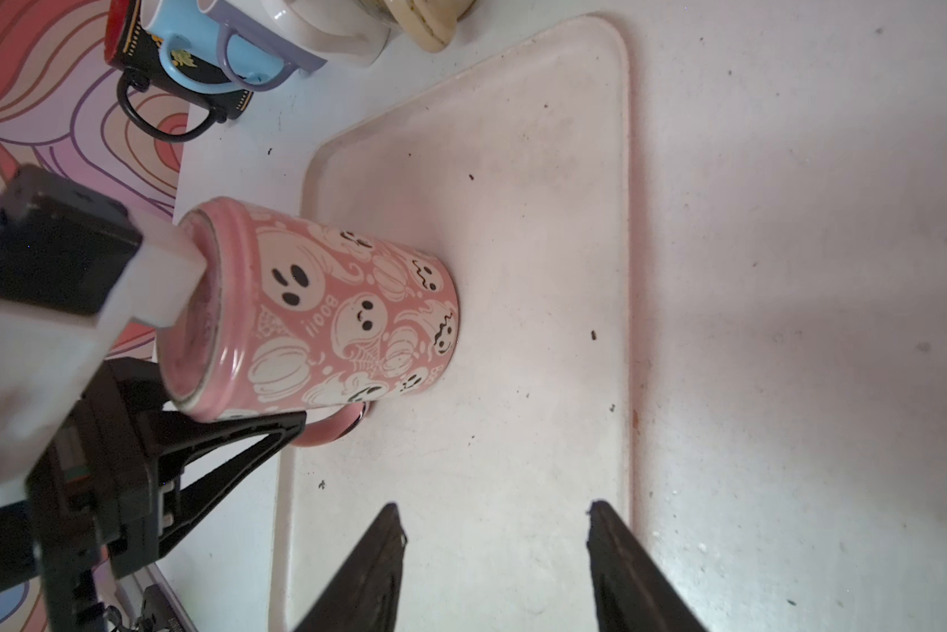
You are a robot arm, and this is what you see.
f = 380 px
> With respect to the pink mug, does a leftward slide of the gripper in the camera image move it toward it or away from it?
Toward it.
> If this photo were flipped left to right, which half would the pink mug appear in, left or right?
Right.
